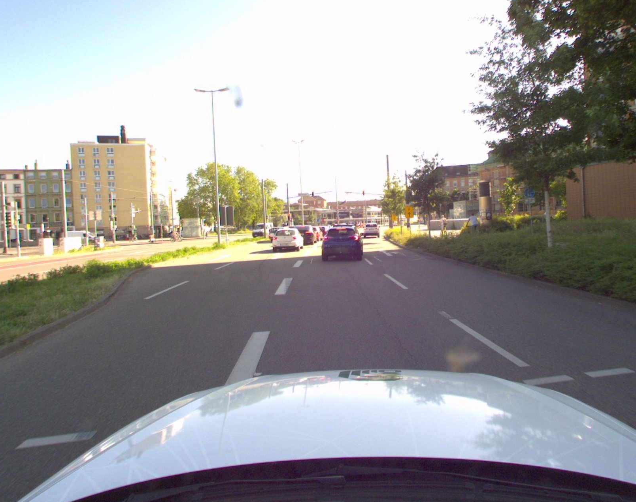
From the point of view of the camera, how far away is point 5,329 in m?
6.23

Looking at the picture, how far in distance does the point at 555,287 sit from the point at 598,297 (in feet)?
4.22

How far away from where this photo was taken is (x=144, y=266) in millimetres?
16264

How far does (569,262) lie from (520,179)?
2599 mm

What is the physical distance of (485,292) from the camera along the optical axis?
8018mm

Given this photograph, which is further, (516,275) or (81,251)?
(81,251)

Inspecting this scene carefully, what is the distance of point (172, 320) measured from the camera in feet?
22.6

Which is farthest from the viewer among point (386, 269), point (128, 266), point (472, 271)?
point (128, 266)

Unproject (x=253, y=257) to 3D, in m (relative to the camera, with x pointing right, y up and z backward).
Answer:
(-3.17, -0.27, -20.40)

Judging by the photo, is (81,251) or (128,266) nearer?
(128,266)

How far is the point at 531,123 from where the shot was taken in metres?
8.05

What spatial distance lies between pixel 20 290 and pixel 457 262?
13.3m

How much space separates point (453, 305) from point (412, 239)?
1677 cm

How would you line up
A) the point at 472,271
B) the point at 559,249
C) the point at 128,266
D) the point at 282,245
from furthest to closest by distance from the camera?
the point at 282,245
the point at 128,266
the point at 472,271
the point at 559,249

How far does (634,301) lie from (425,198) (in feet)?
49.4

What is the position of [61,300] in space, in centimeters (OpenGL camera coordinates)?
(-493, -92, -830)

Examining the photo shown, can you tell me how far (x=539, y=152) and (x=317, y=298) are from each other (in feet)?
22.2

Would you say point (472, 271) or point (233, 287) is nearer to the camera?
point (233, 287)

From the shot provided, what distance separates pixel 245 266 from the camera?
15.7m

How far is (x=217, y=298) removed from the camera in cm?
877

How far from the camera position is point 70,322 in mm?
7042

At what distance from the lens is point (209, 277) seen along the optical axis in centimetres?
1296

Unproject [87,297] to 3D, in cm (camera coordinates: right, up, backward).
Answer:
(-492, -96, -914)
